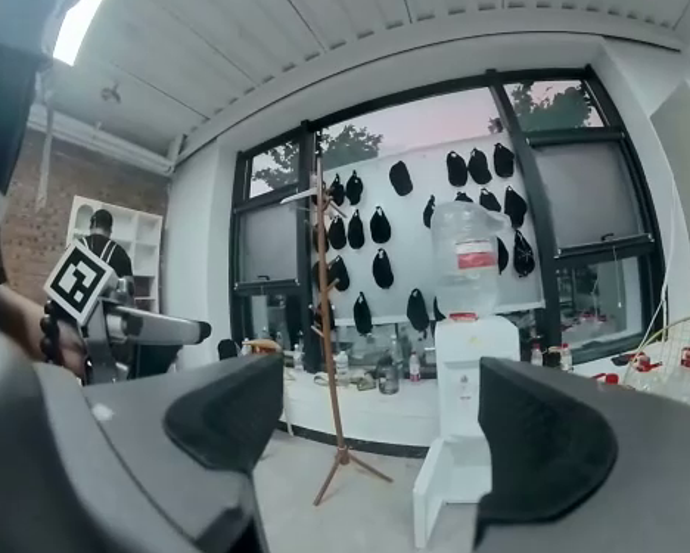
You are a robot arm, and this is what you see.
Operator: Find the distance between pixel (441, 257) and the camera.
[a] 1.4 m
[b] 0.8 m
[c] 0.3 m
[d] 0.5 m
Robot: b
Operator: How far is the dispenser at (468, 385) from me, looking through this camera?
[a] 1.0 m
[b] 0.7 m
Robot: b
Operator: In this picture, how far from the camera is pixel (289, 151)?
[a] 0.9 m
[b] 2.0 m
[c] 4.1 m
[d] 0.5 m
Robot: b
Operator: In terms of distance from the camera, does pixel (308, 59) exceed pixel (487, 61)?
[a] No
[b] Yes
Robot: b
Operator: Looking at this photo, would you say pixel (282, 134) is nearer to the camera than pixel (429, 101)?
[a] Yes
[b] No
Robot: b
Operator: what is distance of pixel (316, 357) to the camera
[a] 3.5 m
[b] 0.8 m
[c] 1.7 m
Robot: c
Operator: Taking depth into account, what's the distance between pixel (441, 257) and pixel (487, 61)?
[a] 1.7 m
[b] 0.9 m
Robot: a
